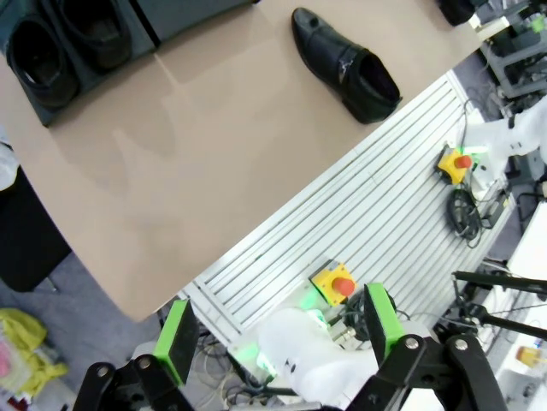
<question>What's the camera depth reading for the surface at [501, 194]? Reply in plain English.</question>
<answer>It's 88.9 cm away.</answer>
<question>Tell me whether the surface at [118, 46] is closer to the camera than the surface at [488, 196].</question>
<answer>Yes.</answer>
<question>Nearer to camera: the surface at [360, 29], or the surface at [140, 49]? Reply in plain English.</question>
<answer>That's the surface at [140, 49].</answer>
<question>Need depth of the surface at [534, 247] from the camera. Reply in plain English.</question>
<answer>83.8 cm or so.</answer>
<question>Quick one: depth of the surface at [52, 285]? Reply in plain English.</question>
<answer>That's 114.7 cm.</answer>
